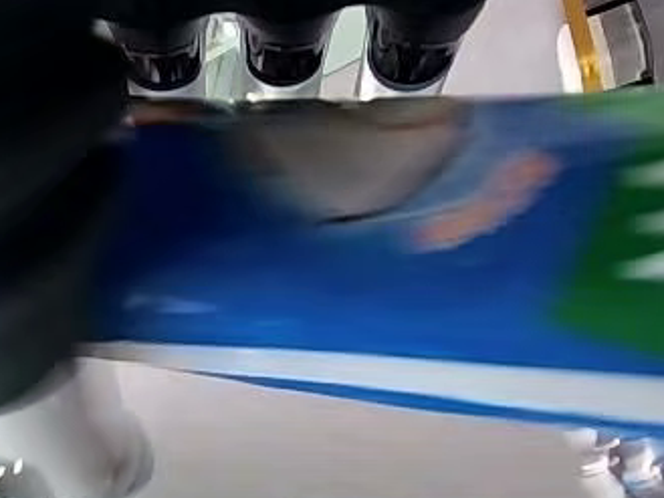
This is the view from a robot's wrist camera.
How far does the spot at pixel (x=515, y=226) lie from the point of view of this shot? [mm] roughly 92 mm
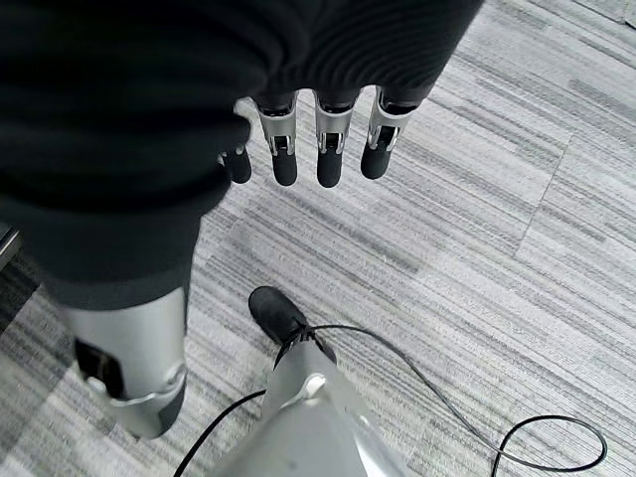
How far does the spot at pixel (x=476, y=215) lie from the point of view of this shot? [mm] roughly 583 mm
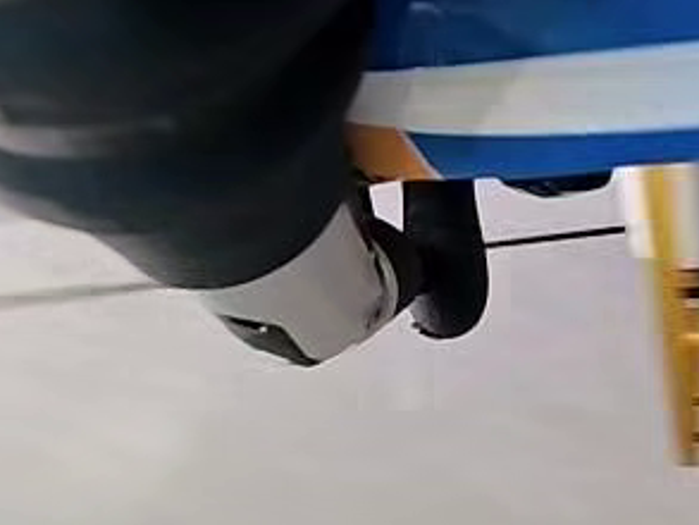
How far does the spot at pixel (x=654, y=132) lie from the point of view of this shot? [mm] roughly 70 mm
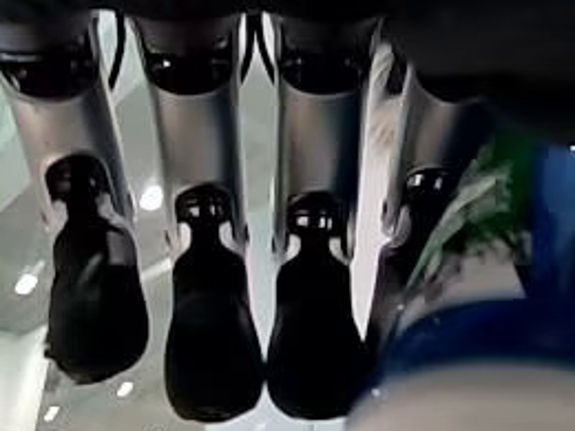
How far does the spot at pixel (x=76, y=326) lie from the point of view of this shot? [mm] roughly 122 mm
